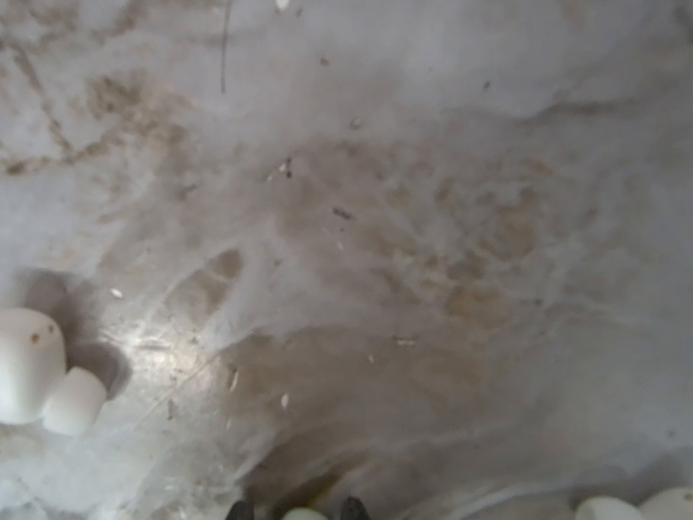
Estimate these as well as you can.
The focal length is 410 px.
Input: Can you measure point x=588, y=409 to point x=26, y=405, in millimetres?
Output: around 111 millimetres
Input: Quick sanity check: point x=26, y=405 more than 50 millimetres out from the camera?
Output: yes
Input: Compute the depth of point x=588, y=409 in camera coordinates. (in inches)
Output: around 3.5 inches
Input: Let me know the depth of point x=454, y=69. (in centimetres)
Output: around 7.1 centimetres
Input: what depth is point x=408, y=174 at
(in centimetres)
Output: around 7.5 centimetres
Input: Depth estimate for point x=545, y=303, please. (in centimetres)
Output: around 8.2 centimetres
